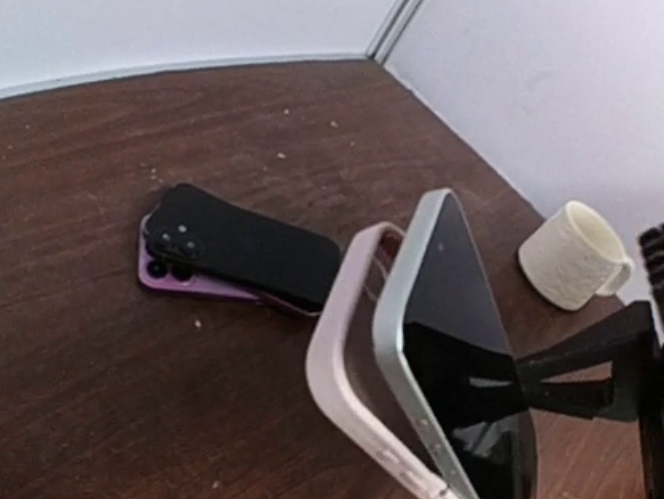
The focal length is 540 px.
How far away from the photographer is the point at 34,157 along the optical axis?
391 millimetres

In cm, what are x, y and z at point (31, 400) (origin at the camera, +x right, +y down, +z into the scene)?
(-17.6, 8.2, 27.0)

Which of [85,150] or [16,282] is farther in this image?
[85,150]

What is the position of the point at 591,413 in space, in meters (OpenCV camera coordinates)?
(0.117, 0.073, 0.214)

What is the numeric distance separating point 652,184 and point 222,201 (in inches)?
22.15

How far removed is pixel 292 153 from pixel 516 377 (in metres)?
0.39

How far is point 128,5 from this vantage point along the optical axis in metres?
0.48

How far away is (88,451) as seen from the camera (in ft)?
0.87

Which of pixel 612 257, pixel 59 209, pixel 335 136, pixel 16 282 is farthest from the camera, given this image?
pixel 335 136

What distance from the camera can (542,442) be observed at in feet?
1.34

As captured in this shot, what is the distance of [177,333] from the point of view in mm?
344

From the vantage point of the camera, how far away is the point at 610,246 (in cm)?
55.6

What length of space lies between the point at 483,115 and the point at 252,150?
1.386ft

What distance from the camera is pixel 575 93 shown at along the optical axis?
675 millimetres

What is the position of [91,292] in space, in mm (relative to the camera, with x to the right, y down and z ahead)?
(-162, 26, 336)

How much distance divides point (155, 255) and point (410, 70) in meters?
0.62

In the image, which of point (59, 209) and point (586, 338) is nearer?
point (586, 338)

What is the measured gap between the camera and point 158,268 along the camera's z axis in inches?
14.17

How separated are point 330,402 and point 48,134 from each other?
15.63 inches

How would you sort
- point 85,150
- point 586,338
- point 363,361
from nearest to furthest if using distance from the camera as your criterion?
point 363,361
point 586,338
point 85,150

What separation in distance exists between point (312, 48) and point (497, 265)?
1.360ft

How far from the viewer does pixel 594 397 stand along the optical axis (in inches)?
8.43

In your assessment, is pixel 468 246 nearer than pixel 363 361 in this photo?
No
